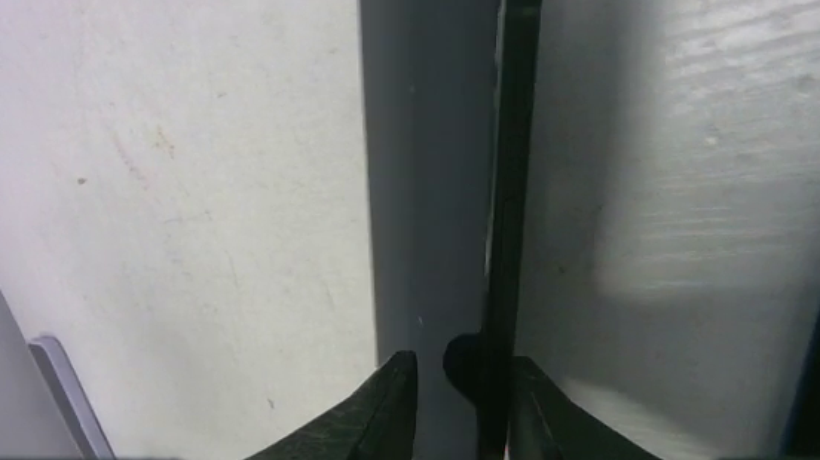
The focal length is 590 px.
the black phone seen at [450, 8] offset from fingertips along pointing direction	4 centimetres.
